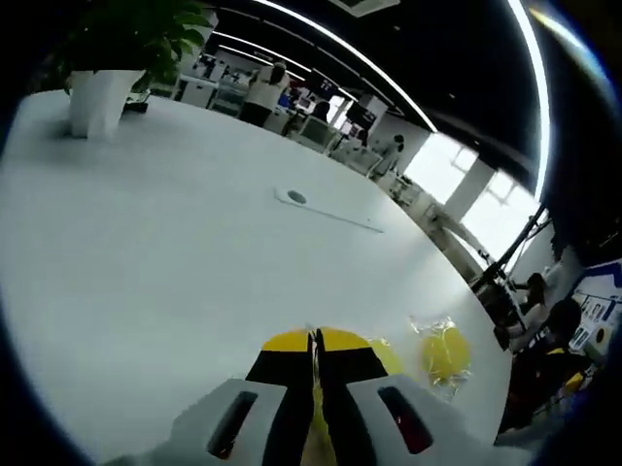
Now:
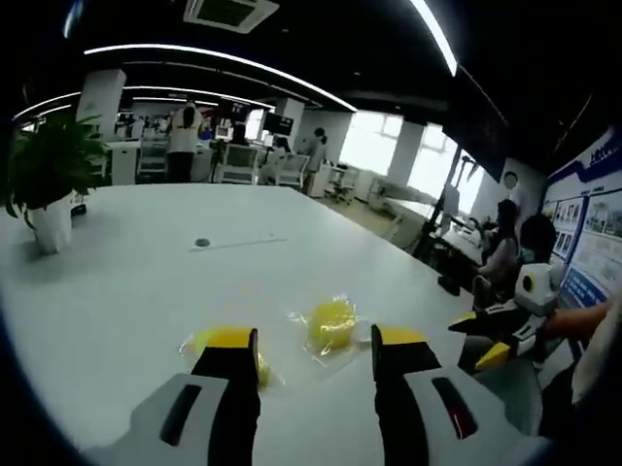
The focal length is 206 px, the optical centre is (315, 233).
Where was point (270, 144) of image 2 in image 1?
[347, 132]
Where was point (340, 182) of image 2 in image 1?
[400, 194]
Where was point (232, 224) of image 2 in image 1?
[326, 192]
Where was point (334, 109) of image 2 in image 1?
[415, 122]
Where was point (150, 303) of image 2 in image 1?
[207, 255]
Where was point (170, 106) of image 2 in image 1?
[254, 65]
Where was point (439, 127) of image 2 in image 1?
[509, 178]
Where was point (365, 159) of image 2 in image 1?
[429, 182]
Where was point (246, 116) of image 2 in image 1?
[331, 96]
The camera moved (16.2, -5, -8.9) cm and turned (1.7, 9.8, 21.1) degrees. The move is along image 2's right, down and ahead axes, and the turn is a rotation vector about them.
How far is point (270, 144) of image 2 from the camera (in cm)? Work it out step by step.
Same point in image 1: (347, 132)
Lens distortion: too large to triangulate
Depth: about 344.5 cm
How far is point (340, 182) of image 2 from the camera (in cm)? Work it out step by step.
Same point in image 1: (400, 194)
Lens distortion: too large to triangulate
Depth: about 463.1 cm
